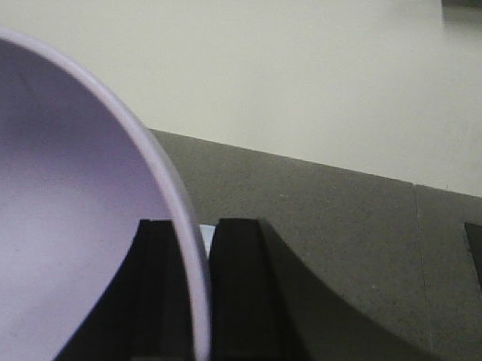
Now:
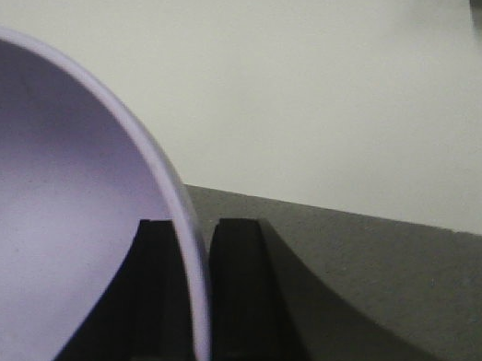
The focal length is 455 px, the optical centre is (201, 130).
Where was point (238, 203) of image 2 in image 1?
[247, 155]
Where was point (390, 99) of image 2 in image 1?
[377, 75]
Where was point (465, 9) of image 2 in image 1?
[438, 6]
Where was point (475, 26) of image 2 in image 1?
[444, 20]
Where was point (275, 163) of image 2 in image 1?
[280, 124]
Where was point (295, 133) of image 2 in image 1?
[299, 100]
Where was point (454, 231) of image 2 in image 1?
[419, 182]
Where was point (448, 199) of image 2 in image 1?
[416, 157]
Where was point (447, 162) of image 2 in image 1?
[417, 127]
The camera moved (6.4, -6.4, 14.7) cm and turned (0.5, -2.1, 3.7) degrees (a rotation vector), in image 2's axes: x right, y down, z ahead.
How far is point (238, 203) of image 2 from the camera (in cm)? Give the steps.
Same point in image 1: (247, 155)
Lens distortion: small
With the camera's turn undone = (247, 155) rotated by (-0.5, 2.1, -3.7) degrees = (266, 156)
Disparity in y = 156 - 203 = -47 px
Pixels from centre = 156 - 130 = 26 px
Depth = (focal length × move down - pixels from centre × move ahead) / disparity = (455 × (-6.4) - 26 × 14.7) / (-47) = (-2912 - 382.2) / (-47) = -3294.2 / (-47) = 70.1 cm
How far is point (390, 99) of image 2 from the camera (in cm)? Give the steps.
Same point in image 1: (377, 75)
Lens distortion: small
With the camera's turn undone = (377, 75) rotated by (-0.5, 2.1, -3.7) degrees = (392, 66)
Disparity in y = 66 - 99 = -33 px
Pixels from centre = 66 - 130 = -64 px
Depth = (focal length × move down - pixels from centre × move ahead) / disparity = (455 × (-6.4) - (-64) × 14.7) / (-33) = (-2912 - (-940.8)) / (-33) = -1971.2 / (-33) = 59.7 cm
